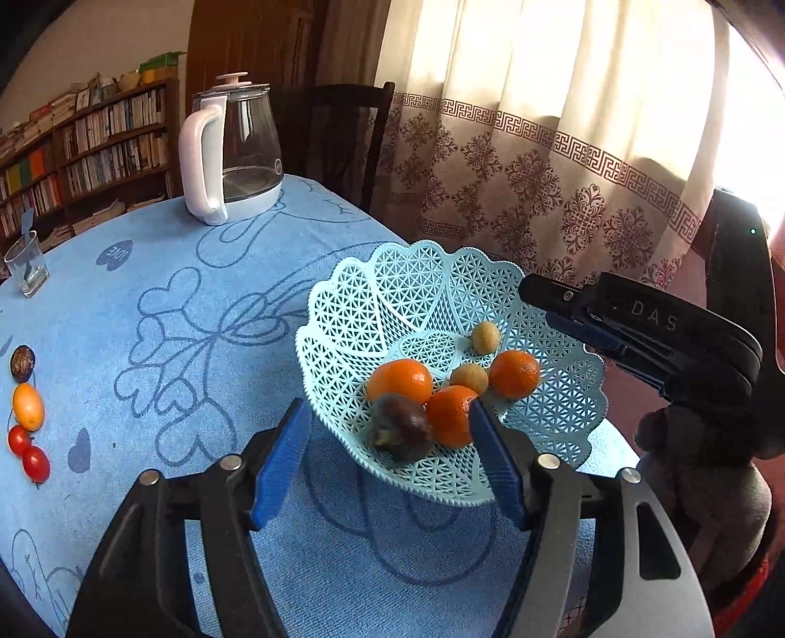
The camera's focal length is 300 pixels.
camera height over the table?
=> 178 mm
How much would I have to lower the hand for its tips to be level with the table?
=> 62 mm
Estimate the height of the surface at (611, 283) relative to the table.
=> 136 mm
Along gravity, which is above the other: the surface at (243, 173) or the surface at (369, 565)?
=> the surface at (243, 173)
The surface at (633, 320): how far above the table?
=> 132 mm
